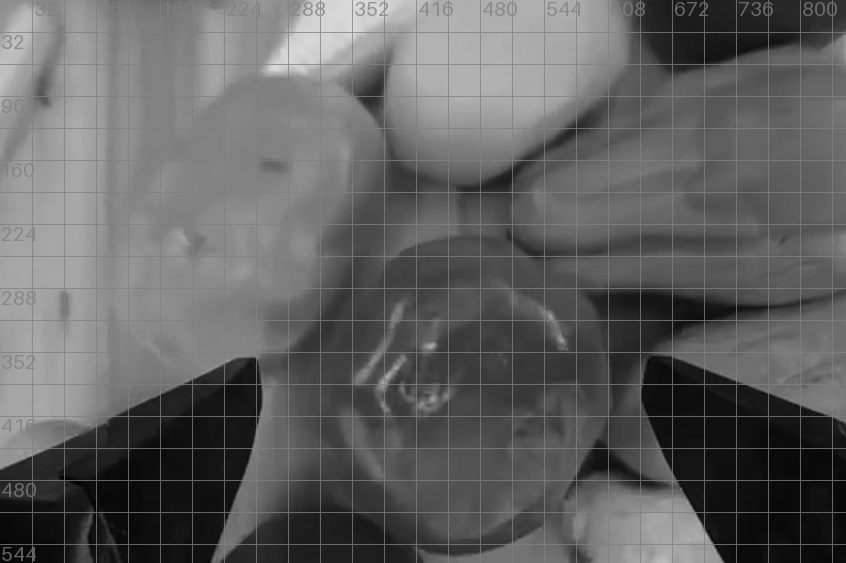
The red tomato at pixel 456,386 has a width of 0.062 meters.
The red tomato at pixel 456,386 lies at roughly 0.116 meters from the camera.
